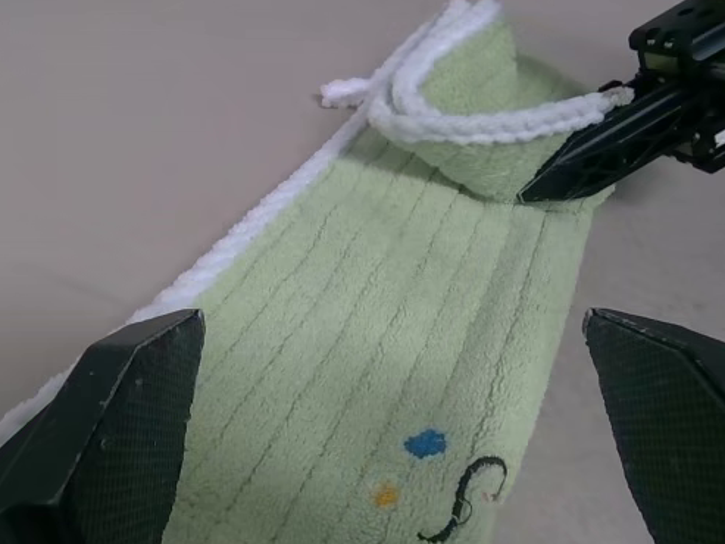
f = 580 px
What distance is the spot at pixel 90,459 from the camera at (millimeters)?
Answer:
60 mm
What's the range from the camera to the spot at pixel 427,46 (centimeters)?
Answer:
23.6 cm
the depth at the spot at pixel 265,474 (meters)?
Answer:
0.142 m
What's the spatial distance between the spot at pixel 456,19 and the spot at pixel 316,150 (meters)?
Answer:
0.082 m
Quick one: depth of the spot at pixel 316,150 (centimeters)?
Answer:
24.8 cm
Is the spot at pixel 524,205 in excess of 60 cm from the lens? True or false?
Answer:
false
